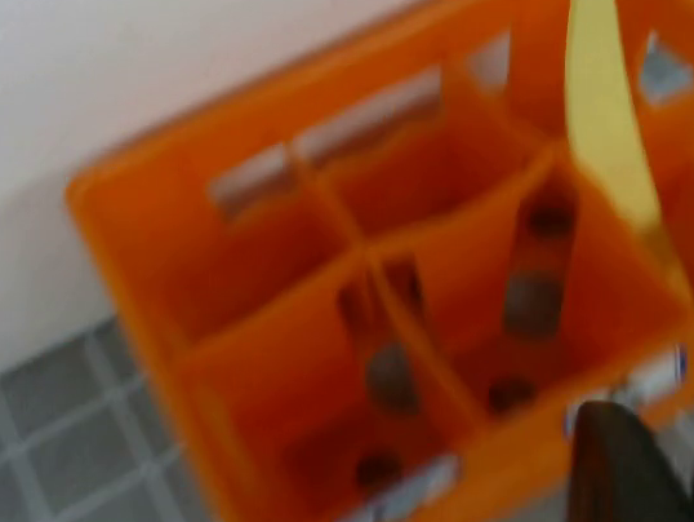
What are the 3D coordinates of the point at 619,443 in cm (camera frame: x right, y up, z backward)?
(3.3, -2.2, -9.5)

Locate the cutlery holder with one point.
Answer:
(377, 326)

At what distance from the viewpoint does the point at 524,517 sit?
31.7 centimetres

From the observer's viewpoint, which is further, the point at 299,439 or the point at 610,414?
the point at 299,439

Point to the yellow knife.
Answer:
(608, 119)

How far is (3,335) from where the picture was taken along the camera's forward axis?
1.339 ft

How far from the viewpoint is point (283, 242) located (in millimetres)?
360

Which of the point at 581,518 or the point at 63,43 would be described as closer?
the point at 581,518

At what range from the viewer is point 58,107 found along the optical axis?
0.310 m

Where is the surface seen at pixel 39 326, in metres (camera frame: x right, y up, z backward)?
(-0.160, -0.034, -0.412)

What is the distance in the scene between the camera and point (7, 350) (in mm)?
410

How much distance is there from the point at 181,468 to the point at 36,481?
7.2cm

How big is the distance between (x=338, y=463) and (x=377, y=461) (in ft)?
0.056

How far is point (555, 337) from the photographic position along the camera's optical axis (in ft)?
1.136

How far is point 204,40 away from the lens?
307 mm

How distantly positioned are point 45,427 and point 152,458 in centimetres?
6.0

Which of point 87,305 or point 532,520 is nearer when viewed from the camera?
point 532,520

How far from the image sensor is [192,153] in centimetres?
31.7

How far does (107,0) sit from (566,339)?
0.231 m
